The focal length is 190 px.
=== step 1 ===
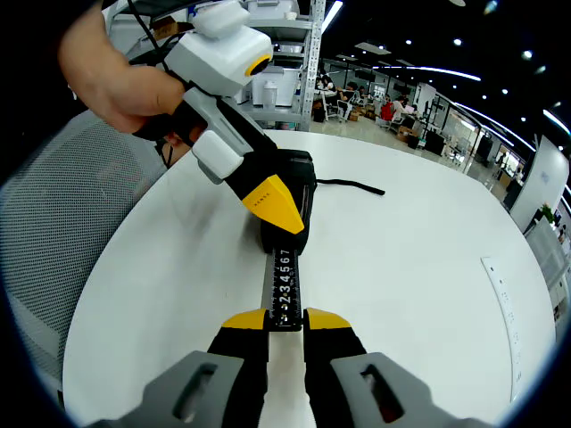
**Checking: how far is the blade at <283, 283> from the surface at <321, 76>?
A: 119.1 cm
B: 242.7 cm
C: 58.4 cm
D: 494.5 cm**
D

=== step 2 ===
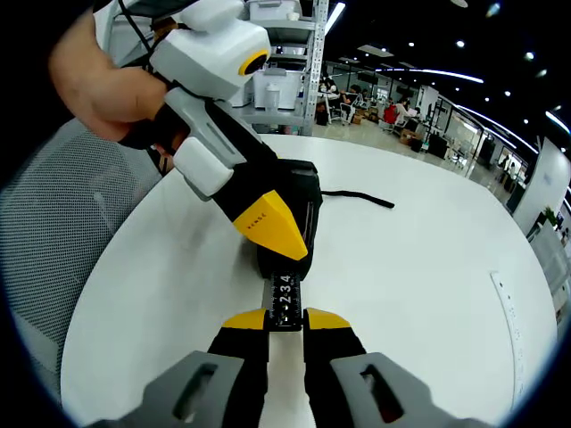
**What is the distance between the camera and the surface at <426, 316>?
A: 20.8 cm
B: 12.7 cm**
B

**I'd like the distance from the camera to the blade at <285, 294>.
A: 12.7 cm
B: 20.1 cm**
A

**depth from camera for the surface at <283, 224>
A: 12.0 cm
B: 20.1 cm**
A

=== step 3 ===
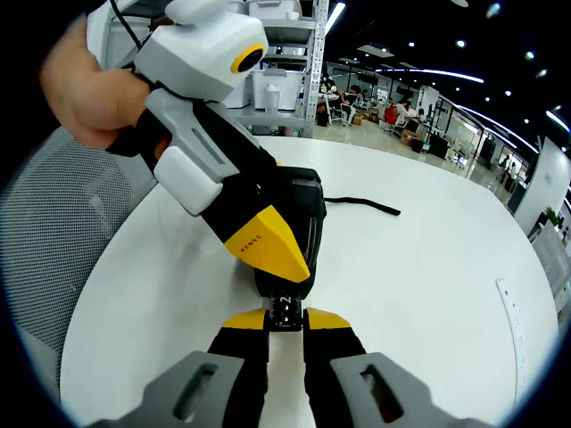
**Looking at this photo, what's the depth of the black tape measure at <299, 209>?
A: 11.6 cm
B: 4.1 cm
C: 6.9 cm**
A

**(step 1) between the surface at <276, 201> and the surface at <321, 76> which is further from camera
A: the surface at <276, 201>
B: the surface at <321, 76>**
B

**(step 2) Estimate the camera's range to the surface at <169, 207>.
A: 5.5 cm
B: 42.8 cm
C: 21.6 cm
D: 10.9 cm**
C

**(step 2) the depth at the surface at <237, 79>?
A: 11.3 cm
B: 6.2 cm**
A

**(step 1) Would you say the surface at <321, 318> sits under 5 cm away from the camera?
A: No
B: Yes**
A

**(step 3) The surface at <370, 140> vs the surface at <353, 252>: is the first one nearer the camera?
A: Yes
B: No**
B

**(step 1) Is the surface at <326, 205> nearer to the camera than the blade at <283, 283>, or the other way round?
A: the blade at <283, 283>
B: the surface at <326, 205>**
A

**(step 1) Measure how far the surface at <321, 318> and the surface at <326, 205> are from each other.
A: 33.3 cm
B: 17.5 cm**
B

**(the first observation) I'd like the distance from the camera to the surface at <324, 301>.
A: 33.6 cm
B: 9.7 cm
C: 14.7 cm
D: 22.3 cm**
C

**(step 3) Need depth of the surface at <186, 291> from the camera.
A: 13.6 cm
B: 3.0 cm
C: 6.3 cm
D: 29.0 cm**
A

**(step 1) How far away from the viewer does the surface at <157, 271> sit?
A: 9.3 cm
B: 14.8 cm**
B

